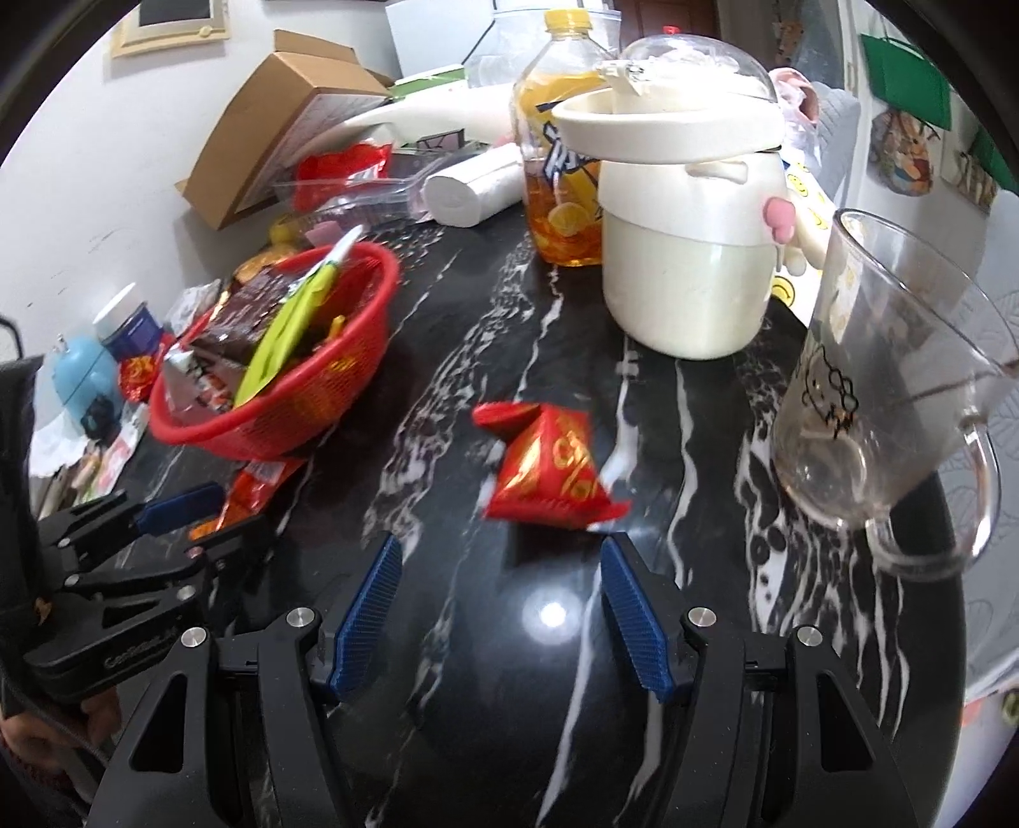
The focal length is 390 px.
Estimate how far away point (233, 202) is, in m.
0.33
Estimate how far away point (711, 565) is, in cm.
12.8
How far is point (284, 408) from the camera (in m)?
0.16
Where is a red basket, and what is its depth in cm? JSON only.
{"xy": [313, 395], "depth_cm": 16.6}
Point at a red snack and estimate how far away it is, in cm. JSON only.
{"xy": [546, 481], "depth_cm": 12.8}
